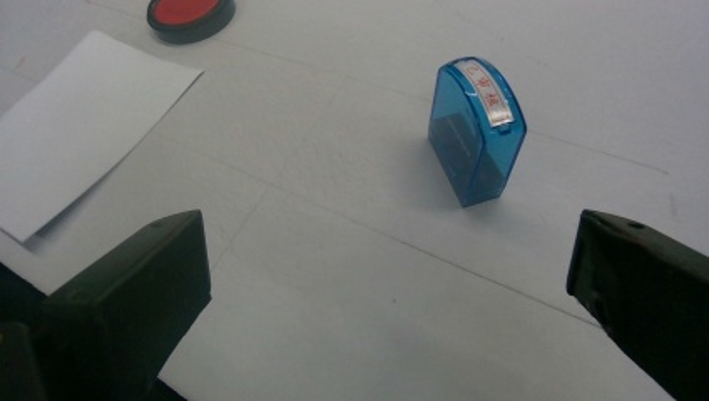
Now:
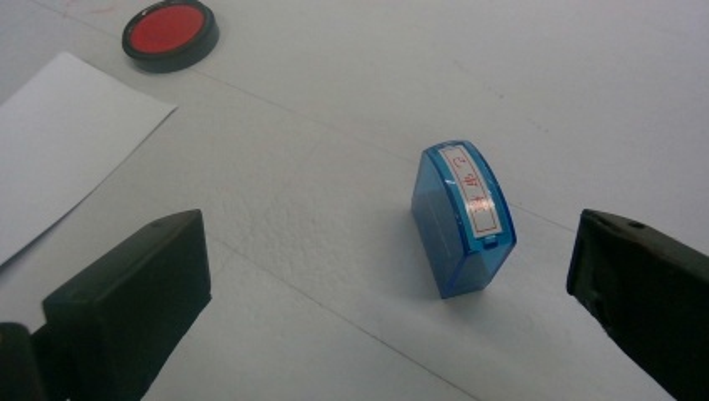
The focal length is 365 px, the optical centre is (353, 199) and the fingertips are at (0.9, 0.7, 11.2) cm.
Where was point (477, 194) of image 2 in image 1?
[490, 92]
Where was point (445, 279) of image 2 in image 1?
[465, 184]
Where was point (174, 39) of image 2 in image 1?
[196, 10]
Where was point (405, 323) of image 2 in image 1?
[431, 230]
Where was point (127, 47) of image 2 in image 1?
[152, 21]
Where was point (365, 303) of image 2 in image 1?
[394, 217]
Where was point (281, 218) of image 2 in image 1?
[310, 154]
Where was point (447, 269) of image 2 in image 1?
[465, 179]
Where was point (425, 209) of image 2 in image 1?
[443, 130]
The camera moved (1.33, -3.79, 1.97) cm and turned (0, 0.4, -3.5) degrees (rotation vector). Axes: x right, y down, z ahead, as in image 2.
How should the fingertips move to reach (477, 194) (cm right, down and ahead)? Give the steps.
Same point in image 1: (490, 92)
Lens distortion: small
With the camera's turn undone = (490, 92) rotated by (0, -0.4, 3.5) degrees = (493, 101)
Parallax in y = 101 - 194 = -93 px
Pixels from centre = 101 - 199 = -98 px
Depth = (focal length · move down - pixels from centre · move ahead) / parallax = (365 · (-3.79) - (-98) · 1.97) / (-93) = (-1383.35 - (-193.06)) / (-93) = -1190.29 / (-93) = 12.8 cm
Right of the camera = (x - centre x) · depth / focal length = (477 - 353) · 12.8 / 365 = 4.3 cm
Down from the camera = (y - centre y) · depth / focal length = (194 - 199) · 12.8 / 365 = -0.2 cm
Offset = (right, down, depth) - fingertips = (4.3, -0.2, 12.8) - (0.9, 0.7, 11.2) = (3.4, -0.9, 1.6) cm
Between the fingers? no
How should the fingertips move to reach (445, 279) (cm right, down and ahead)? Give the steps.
Same point in image 1: (465, 184)
Lens distortion: small
With the camera's turn undone = (465, 184) rotated by (0, -0.4, 3.5) degrees = (463, 191)
Parallax in y = 191 - 279 = -88 px
Pixels from centre = 191 - 199 = -8 px
Depth = (focal length · move down - pixels from centre · move ahead) / parallax = (365 · (-3.79) - (-8) · 1.97) / (-88) = (-1383.35 - (-15.76)) / (-88) = -1367.59 / (-88) = 15.5 cm
Right of the camera = (x - centre x) · depth / focal length = (445 - 353) · 15.5 / 365 = 3.9 cm
Down from the camera = (y - centre y) · depth / focal length = (279 - 199) · 15.5 / 365 = 3.4 cm
Offset = (right, down, depth) - fingertips = (3.9, 3.4, 15.5) - (0.9, 0.7, 11.2) = (3.0, 2.7, 4.3) cm
Between the fingers? no
